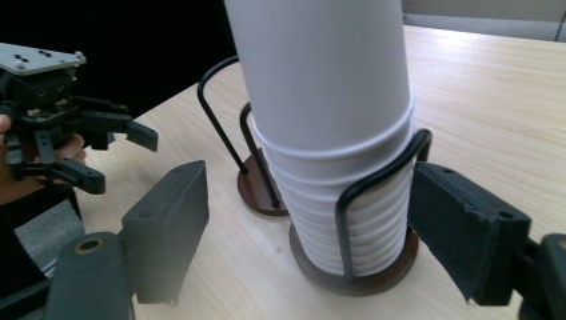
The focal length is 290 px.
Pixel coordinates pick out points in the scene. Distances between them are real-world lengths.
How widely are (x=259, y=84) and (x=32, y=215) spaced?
1.64 m

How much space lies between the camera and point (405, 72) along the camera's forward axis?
13.0 cm

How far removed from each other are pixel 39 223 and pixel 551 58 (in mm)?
1905

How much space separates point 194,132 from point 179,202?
38.9 centimetres

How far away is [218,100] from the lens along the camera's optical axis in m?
0.50

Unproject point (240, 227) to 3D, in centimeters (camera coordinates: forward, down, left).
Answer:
(29.2, 6.8, 4.2)

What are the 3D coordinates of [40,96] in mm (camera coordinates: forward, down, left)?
(265, -58, 222)

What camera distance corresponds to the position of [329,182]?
0.14 meters

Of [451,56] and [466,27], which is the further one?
[466,27]

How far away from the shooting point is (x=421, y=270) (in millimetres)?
220

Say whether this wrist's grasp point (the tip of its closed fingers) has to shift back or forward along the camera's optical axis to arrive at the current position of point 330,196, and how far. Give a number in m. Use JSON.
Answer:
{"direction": "forward", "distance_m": 0.038}

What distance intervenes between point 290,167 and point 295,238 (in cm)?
12.4

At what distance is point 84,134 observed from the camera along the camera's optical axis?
318 millimetres

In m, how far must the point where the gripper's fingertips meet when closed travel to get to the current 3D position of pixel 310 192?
0.04

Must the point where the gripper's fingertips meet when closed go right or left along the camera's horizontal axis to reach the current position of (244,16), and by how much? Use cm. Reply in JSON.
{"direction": "left", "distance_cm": 2.3}

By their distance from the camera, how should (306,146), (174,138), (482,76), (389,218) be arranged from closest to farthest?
1. (306,146)
2. (389,218)
3. (482,76)
4. (174,138)

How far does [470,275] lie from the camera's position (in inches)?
2.87

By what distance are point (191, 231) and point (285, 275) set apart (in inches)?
7.19

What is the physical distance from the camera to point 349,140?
0.13 m

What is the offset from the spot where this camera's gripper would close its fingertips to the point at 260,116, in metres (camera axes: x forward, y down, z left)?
(0.030, -0.027, 0.019)

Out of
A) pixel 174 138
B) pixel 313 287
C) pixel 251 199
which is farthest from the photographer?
pixel 174 138

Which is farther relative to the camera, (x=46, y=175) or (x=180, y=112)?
(x=180, y=112)

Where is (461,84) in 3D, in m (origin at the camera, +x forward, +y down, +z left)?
(0.368, -0.096, -0.228)

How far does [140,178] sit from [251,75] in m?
0.33

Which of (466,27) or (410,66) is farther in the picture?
(466,27)

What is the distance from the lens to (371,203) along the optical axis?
0.16 meters

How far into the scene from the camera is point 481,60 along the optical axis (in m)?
0.40
